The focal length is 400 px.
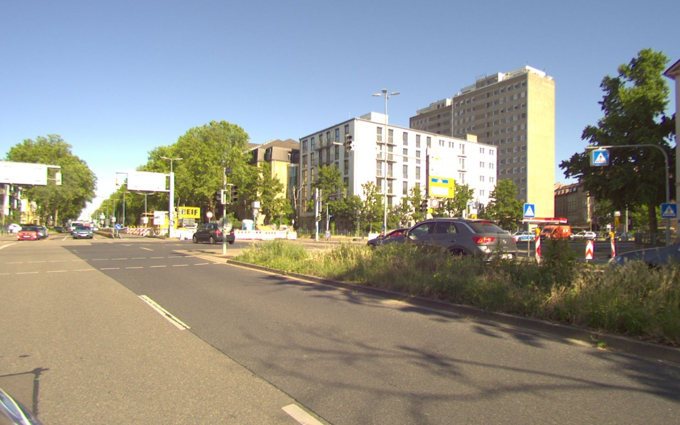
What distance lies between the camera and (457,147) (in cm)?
7691

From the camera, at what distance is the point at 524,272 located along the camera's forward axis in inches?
276

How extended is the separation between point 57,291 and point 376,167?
5886 cm

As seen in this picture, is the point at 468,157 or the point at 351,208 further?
the point at 468,157

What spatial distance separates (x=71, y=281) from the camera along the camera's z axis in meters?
10.7

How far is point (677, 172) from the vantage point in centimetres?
3334

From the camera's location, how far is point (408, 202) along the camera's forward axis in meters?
63.0

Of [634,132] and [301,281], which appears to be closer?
[301,281]

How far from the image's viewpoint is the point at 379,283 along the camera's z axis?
817 centimetres

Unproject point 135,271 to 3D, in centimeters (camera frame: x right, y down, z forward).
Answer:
(-671, 187, 1323)

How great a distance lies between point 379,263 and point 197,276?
583 cm

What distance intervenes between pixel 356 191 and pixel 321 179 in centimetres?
588

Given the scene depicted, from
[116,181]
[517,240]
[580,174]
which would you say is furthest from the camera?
[116,181]

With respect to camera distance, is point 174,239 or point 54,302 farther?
point 174,239

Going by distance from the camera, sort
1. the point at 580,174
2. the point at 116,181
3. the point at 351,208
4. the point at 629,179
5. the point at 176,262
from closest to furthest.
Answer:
the point at 176,262 → the point at 629,179 → the point at 580,174 → the point at 116,181 → the point at 351,208

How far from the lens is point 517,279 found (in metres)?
6.56

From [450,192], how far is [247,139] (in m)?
57.4

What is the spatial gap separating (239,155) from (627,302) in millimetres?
71680

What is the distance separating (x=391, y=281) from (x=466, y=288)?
5.85 feet

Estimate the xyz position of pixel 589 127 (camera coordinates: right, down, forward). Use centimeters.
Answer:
(2288, -755, 3683)

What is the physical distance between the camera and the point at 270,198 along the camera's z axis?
66611 millimetres

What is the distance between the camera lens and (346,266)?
33.0ft

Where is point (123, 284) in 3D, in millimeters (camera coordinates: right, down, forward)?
(-5409, 1742, 10073)
